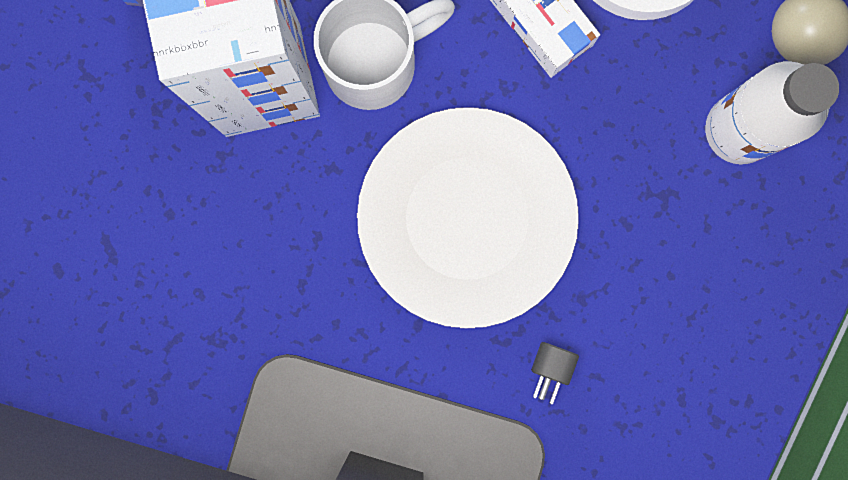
Where along the depth axis is the ball at pixel [811, 30], counting from the camera? Answer in cm. Just the number.
Answer: 82.4
camera to the bottle at pixel [771, 111] distance pls
Answer in cm. Just the number.
Answer: 74.1
At what distance from the camera does the mug at pixel [373, 47] appear? Answer in cm. Just the number.
Answer: 87.4
Does the plug at pixel [553, 368] sit beyond the 160 centimeters mark from the camera? Yes or no?
Answer: no
dist the bottle at pixel [771, 111] to the plug at pixel [553, 368]? Answer in cm. Just the number.
Answer: 23.4
